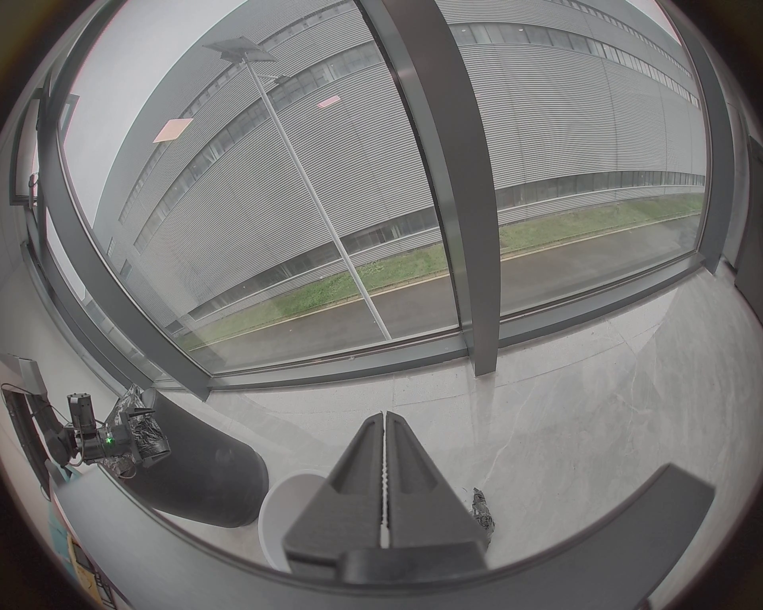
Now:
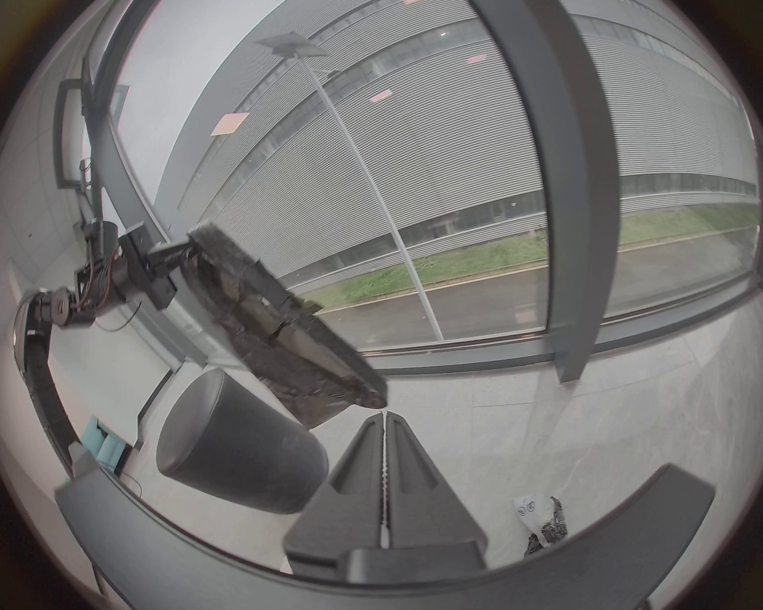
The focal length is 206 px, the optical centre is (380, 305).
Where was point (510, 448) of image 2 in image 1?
[431, 443]
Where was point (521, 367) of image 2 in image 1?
[439, 364]
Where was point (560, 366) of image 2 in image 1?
[473, 360]
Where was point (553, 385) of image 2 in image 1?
[469, 379]
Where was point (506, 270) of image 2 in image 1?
[407, 275]
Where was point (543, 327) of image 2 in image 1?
[457, 324]
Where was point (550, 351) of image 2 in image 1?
[465, 346]
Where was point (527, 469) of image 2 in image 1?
[448, 462]
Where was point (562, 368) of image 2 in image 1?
[474, 362]
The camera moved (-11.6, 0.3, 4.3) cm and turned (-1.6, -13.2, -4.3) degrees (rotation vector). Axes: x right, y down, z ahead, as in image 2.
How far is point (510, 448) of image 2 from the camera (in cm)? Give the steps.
Same point in image 1: (431, 443)
Lens distortion: too large to triangulate
Depth ≈ 40.1 cm
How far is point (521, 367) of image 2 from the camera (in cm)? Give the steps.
Same point in image 1: (439, 364)
Lens distortion: too large to triangulate
Depth ≈ 54.2 cm
